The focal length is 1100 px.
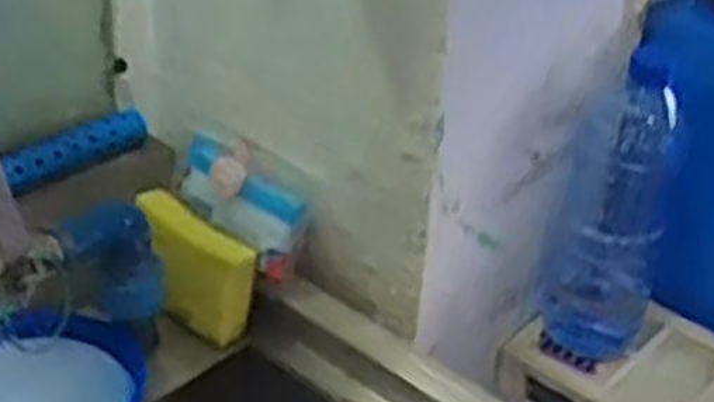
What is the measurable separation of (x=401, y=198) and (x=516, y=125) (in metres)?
0.109

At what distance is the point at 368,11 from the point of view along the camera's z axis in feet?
2.110

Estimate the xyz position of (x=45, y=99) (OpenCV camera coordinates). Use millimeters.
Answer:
(-205, -68, 742)

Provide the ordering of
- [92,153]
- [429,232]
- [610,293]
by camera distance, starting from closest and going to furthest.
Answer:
[429,232] → [92,153] → [610,293]

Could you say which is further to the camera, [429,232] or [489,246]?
[489,246]

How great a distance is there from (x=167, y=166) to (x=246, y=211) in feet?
0.236

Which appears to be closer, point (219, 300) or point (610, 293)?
point (219, 300)

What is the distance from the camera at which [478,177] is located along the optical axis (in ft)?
2.420

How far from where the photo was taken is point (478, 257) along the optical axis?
77.3cm

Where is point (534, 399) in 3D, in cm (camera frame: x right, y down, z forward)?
(14.3, 16.0, 87.9)

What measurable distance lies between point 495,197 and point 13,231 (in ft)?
1.066

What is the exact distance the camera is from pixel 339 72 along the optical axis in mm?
668

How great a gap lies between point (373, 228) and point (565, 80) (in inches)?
6.58

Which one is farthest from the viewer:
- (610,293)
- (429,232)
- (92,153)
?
(610,293)

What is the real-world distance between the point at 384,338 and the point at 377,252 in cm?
6.3

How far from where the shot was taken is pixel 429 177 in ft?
2.193

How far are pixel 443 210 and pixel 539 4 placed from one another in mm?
146

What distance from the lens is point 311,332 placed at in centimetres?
73.8

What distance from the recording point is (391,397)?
2.318 feet

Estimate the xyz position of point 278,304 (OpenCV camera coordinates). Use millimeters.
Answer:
(-52, 70, 749)

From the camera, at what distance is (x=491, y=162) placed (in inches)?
29.26

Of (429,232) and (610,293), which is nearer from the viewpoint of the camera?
(429,232)

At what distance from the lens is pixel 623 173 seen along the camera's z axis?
77.9 cm
